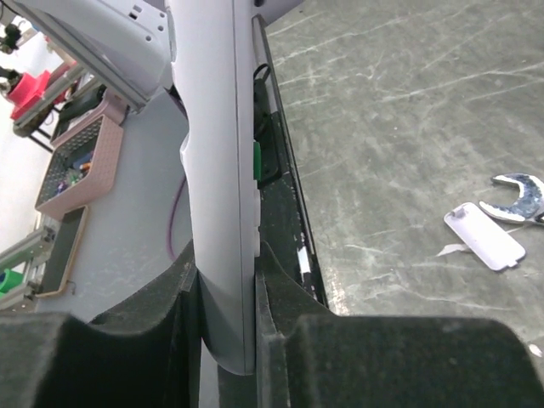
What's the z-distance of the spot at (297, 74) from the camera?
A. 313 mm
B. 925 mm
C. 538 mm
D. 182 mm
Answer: C
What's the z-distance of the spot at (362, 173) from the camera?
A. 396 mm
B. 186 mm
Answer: A
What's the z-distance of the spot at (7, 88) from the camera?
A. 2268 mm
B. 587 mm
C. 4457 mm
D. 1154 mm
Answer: D
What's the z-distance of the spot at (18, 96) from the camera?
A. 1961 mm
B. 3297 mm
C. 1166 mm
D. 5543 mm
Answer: C
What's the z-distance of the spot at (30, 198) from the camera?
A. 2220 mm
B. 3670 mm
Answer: A
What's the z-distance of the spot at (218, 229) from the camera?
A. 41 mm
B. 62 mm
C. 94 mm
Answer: C
